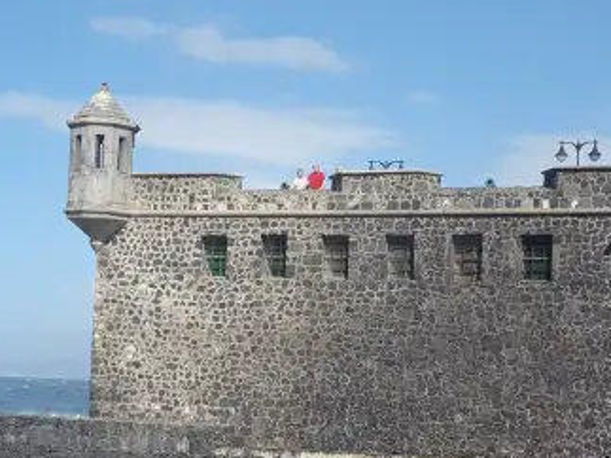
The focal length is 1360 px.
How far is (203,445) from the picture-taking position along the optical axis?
23604mm

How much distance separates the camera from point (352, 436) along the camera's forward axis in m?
24.7

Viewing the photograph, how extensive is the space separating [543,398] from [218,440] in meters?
5.76

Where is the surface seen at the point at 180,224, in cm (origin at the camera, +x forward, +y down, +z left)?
(2641, -8, 242)

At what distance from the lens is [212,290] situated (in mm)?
25965

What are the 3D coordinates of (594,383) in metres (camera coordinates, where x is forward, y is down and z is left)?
(23.39, 2.66, -4.98)

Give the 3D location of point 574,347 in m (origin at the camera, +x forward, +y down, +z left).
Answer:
(23.57, 2.05, -4.66)

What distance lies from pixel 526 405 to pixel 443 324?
2.08 meters

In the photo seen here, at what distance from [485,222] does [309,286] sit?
11.5 feet

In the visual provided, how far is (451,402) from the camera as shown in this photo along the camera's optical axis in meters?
24.2

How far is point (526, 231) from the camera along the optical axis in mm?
24101

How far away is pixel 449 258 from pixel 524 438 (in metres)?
3.47

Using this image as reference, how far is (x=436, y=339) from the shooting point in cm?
2442

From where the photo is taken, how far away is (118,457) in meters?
24.0

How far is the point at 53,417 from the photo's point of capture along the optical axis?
24.4 meters

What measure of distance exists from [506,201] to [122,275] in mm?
7682

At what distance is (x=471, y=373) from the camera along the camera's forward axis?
24.1 m

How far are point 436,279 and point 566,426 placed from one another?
11.5ft
